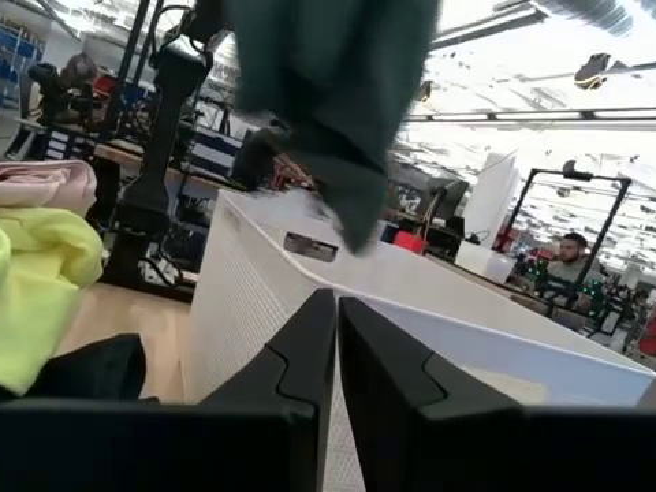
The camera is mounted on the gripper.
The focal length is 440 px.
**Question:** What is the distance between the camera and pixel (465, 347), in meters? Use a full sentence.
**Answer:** The estimated depth of pixel (465, 347) from the camera is 0.255 m.

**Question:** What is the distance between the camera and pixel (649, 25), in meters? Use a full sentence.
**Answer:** The estimated depth of pixel (649, 25) from the camera is 3.062 m.

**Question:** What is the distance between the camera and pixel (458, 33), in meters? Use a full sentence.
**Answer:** The estimated depth of pixel (458, 33) from the camera is 4.281 m.

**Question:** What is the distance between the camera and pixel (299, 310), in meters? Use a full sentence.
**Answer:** The estimated depth of pixel (299, 310) from the camera is 0.094 m.

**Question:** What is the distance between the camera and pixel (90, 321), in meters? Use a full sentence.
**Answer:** The estimated depth of pixel (90, 321) from the camera is 0.543 m.

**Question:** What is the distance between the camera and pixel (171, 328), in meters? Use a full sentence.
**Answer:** The estimated depth of pixel (171, 328) from the camera is 0.618 m.

